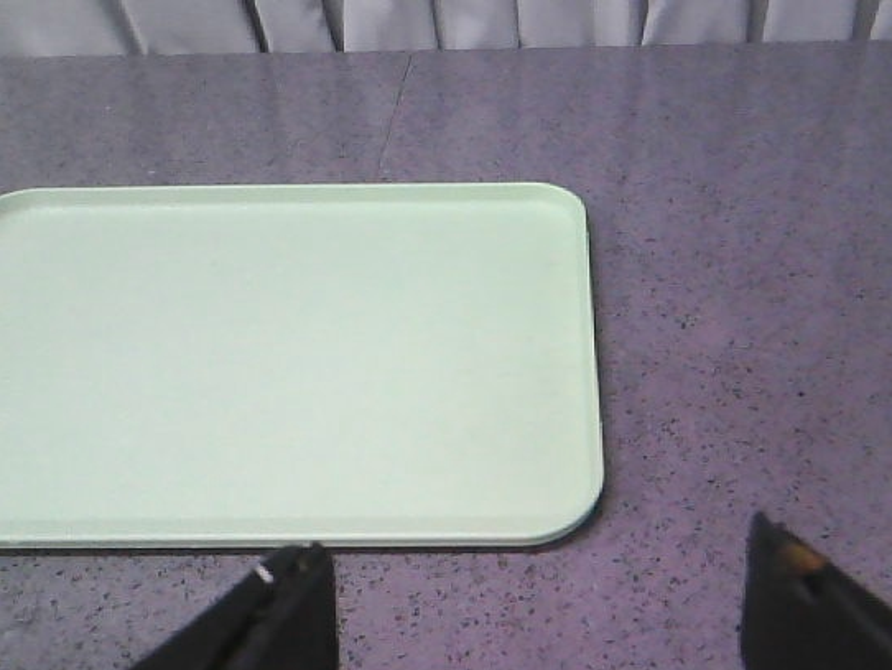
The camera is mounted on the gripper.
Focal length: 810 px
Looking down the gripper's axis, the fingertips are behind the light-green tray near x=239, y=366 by 27.9 cm.
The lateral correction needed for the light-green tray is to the left.
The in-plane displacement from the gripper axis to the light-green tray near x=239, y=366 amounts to 14.3 cm left and 6.6 cm down.
